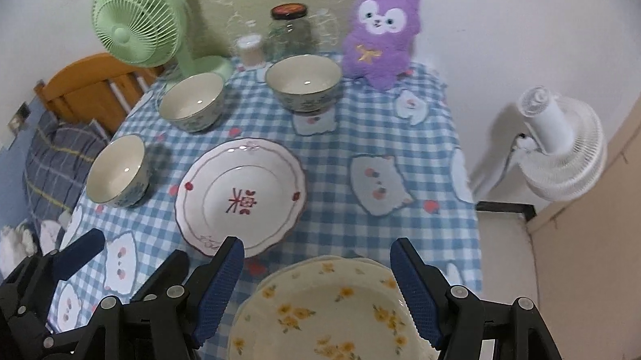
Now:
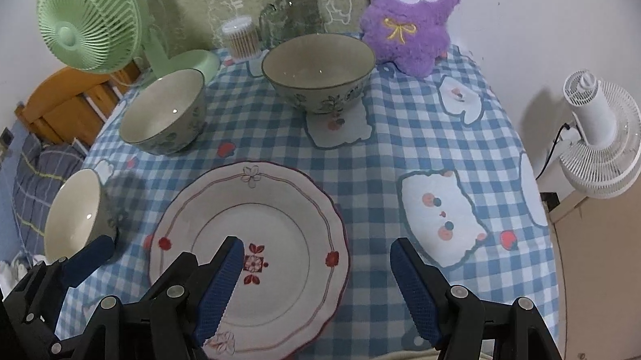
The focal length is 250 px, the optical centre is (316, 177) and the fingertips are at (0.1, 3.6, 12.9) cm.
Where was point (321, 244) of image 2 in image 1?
[291, 188]
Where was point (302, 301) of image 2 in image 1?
[274, 221]
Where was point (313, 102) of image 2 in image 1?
[296, 103]
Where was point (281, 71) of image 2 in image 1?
[278, 81]
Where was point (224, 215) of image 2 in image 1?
[231, 172]
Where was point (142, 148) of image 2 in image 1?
[175, 125]
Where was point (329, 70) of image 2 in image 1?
[311, 82]
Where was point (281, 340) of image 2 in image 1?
[258, 243]
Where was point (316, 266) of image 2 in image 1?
[286, 201]
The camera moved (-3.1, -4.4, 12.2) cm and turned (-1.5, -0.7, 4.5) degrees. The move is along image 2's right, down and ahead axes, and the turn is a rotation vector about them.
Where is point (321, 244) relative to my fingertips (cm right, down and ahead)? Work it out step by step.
Same point in image 1: (291, 188)
Lens distortion: small
With the camera's turn undone = (291, 188) rotated by (1.5, 0.7, -4.5) degrees = (295, 183)
Disparity in y = 183 - 244 = -61 px
Pixels from centre = 183 - 177 = 6 px
Depth = (focal length * move down - pixels from centre * move ahead) / disparity = (250 * (-4.4) - 6 * 12.2) / (-61) = (-1100 - 73.2) / (-61) = -1173.2 / (-61) = 19.2 cm
Right of the camera ≈ 0.4 cm
Down from the camera ≈ 5.3 cm
From the fingertips = (right, down, depth) - fingertips = (0.4, 5.3, 19.2) - (0.1, 3.6, 12.9) = (0.3, 1.7, 6.3) cm
If I closed now, would that point be between the fingertips? no
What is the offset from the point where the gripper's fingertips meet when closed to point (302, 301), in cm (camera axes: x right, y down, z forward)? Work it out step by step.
Same point in image 1: (274, 221)
Lens distortion: too large to triangulate
Depth by eye ≈ 17.6 cm
Right of the camera ≈ -1.1 cm
Down from the camera ≈ 9.6 cm
From the fingertips = (right, down, depth) - fingertips = (-1.1, 9.6, 17.6) - (0.1, 3.6, 12.9) = (-1.2, 6.0, 4.7) cm
If I closed now, would that point be between the fingertips? no
